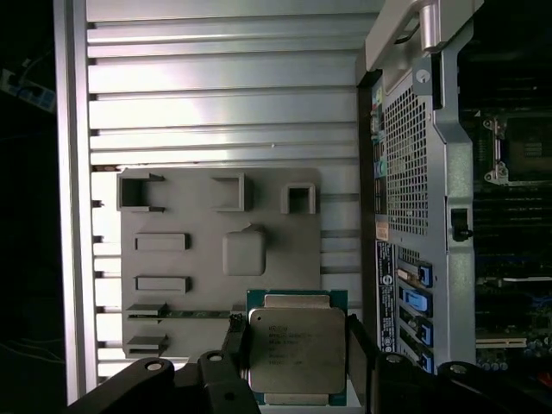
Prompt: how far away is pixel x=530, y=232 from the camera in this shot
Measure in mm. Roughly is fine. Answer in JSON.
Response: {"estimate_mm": 353}

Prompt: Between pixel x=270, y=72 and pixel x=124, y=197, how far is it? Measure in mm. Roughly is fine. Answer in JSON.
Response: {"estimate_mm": 204}

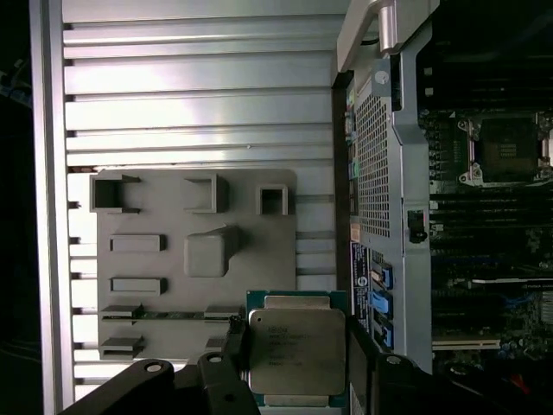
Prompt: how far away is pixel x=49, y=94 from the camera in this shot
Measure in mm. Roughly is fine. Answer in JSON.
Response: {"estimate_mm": 381}

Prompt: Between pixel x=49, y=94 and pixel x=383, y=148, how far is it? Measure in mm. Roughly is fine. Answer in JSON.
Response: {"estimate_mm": 369}

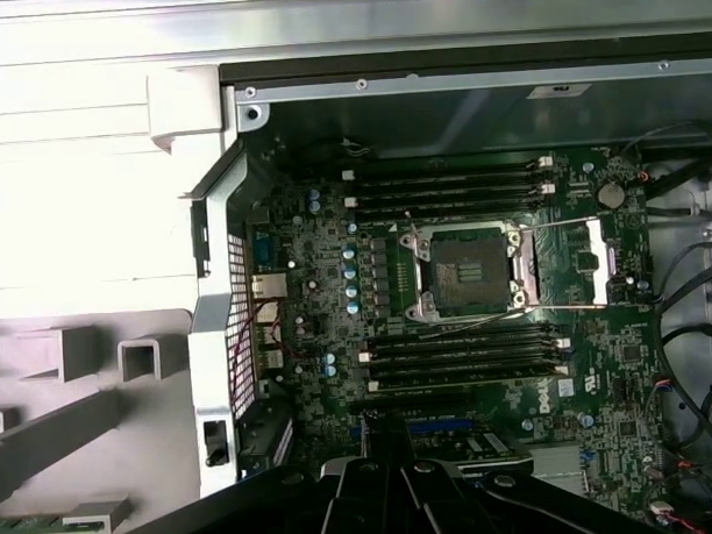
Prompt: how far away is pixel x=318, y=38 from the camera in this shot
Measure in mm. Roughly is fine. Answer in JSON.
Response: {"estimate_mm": 375}

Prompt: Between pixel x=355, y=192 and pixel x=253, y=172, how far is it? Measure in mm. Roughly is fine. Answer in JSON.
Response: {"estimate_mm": 120}

